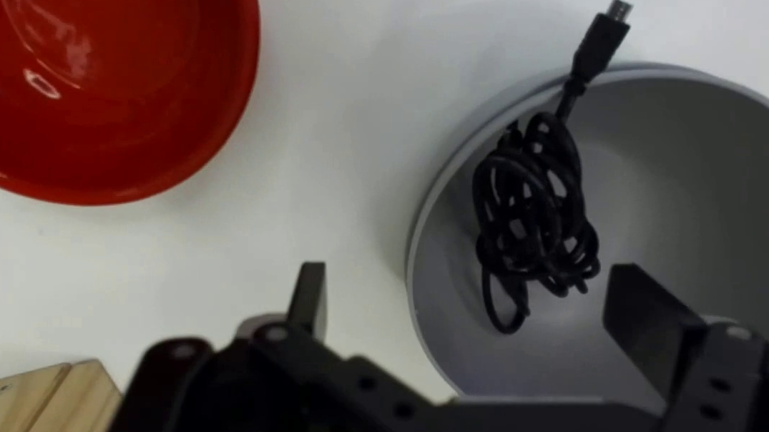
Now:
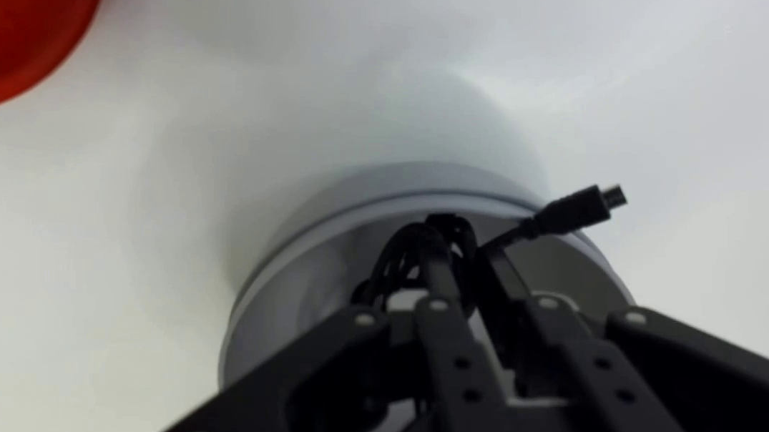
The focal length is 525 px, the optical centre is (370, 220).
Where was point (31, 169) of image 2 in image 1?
[230, 227]
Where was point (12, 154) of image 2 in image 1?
[214, 221]
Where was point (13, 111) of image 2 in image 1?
[206, 185]
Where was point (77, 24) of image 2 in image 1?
[248, 82]
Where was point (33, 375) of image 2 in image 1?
hidden
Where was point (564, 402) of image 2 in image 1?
on the gripper
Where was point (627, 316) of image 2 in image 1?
on the gripper
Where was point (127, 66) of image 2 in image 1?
[279, 114]
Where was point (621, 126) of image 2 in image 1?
out of view
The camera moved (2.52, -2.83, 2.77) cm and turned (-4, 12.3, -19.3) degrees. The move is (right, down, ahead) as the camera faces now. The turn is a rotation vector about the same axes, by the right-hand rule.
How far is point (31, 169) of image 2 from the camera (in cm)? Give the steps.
In image 1: (230, 227)
Lens distortion: small
Corrected for the turn = (230, 227) rotated by (4, -12.3, 19.3) degrees = (114, 119)
Shift in x = 114 - 31 = 83 px
Pixels from centre = 114 - 370 = -256 px
Depth = (focal length · move right - pixels from centre · move ahead) / shift = (525 · 2.52 - (-256) · 2.77) / 83 = (1323 - (-709.12)) / 83 = 2032.12 / 83 = 24.5 cm
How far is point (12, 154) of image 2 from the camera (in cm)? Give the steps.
In image 1: (214, 221)
Lens distortion: small
Corrected for the turn = (214, 221) rotated by (4, -12.3, 19.3) degrees = (98, 106)
Shift in x = 98 - 12 = 86 px
Pixels from centre = 98 - 370 = -272 px
Depth = (focal length · move right - pixels from centre · move ahead) / shift = (525 · 2.52 - (-272) · 2.77) / 86 = (1323 - (-753.44)) / 86 = 2076.44 / 86 = 24.1 cm
